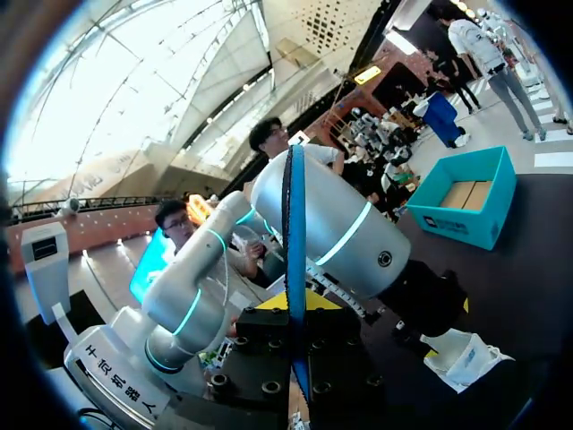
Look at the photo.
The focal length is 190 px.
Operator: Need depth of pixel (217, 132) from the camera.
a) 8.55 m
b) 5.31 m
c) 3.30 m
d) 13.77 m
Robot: b) 5.31 m
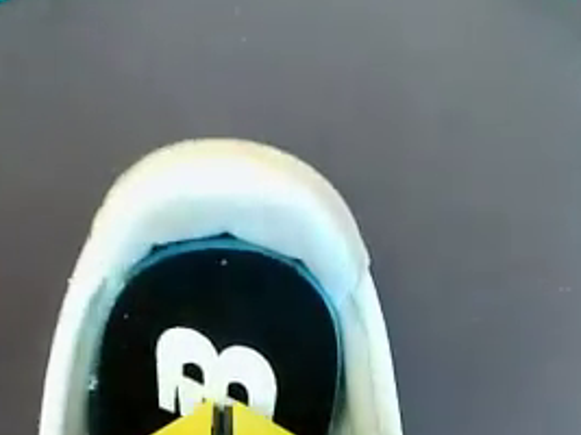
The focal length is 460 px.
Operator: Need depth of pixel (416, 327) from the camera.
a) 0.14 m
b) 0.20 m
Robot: b) 0.20 m
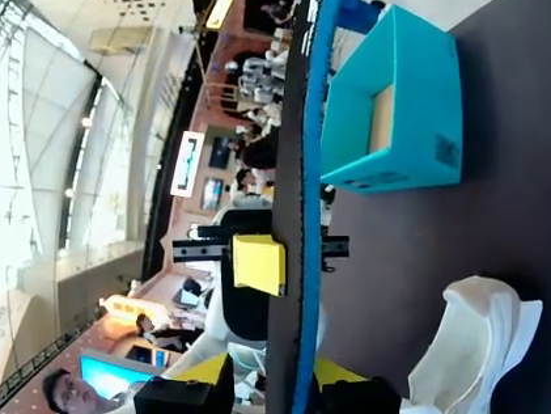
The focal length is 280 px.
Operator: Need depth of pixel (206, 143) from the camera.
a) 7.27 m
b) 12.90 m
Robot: a) 7.27 m
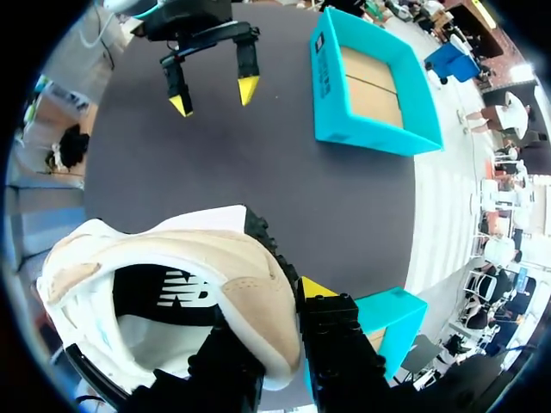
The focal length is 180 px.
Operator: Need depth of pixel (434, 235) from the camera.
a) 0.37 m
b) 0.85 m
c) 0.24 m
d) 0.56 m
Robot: d) 0.56 m
